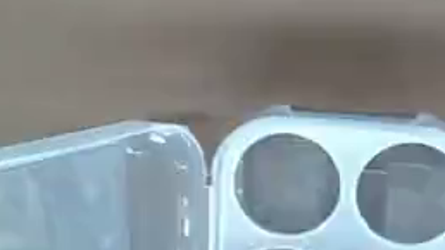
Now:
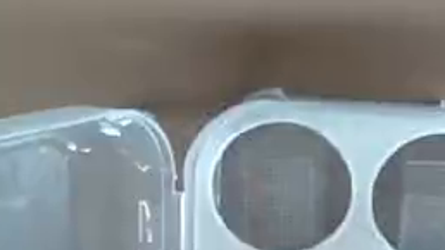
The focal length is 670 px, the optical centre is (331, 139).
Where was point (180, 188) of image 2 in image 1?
[209, 183]
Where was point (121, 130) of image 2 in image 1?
[165, 138]
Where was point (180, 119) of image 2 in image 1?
[209, 124]
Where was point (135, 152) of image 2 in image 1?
[175, 155]
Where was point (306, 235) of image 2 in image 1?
[306, 219]
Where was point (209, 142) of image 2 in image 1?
[231, 147]
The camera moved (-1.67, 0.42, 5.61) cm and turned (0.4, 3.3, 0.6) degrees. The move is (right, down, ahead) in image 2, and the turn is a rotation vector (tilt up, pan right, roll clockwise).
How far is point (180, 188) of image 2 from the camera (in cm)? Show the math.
Same point in image 1: (209, 183)
Lens distortion: small
Corrected for the turn = (209, 183) rotated by (-0.4, -3.3, -0.6) degrees = (169, 190)
Shift in x = 169 - 180 = -11 px
Pixels from centre = 169 - 331 = -162 px
Depth = (focal length * move right - pixels from centre * move ahead) / shift = (670 * (-1.67) - (-162) * 5.61) / (-11) = (-1118.9 - (-908.82)) / (-11) = -210.08 / (-11) = 19.1 cm
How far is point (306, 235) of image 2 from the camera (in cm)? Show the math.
Same point in image 1: (306, 219)
Lens distortion: small
Corrected for the turn = (306, 219) rotated by (-0.4, -3.3, -0.6) degrees = (268, 225)
Shift in x = 268 - 306 = -38 px
Pixels from centre = 268 - 331 = -63 px
Depth = (focal length * move right - pixels from centre * move ahead) / shift = (670 * (-1.67) - (-63) * 5.61) / (-38) = (-1118.9 - (-353.43)) / (-38) = -765.47 / (-38) = 20.1 cm
